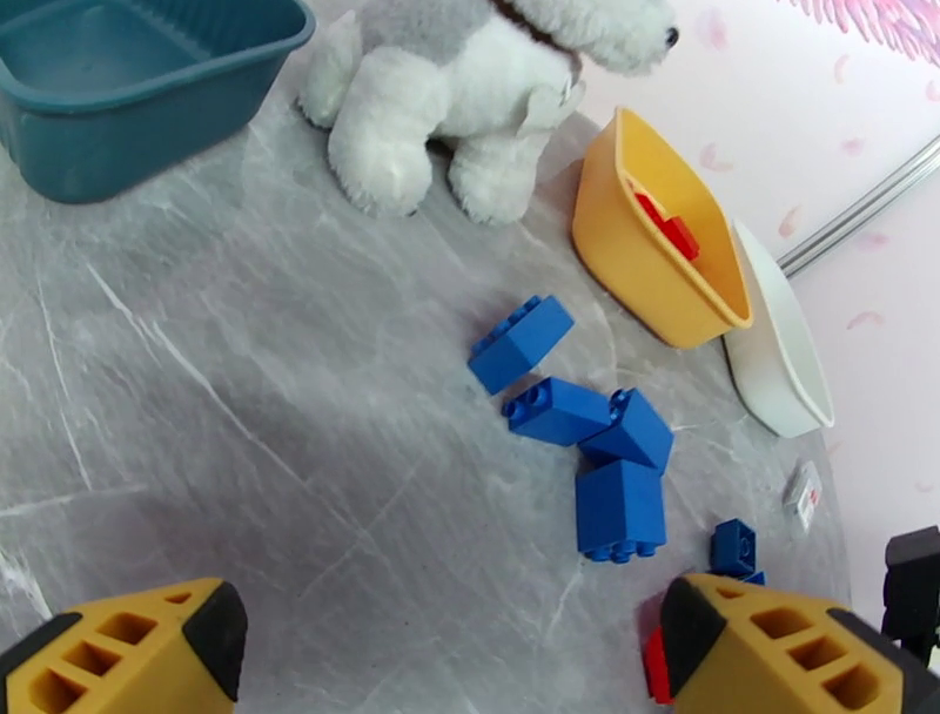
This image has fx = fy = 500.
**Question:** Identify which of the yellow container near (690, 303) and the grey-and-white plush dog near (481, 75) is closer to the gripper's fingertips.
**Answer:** the grey-and-white plush dog

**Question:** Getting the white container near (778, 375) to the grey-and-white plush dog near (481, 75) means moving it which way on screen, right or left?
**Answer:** left

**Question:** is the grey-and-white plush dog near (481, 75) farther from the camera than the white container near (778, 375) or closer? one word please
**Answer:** closer

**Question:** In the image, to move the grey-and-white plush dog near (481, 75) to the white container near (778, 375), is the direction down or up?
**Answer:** down

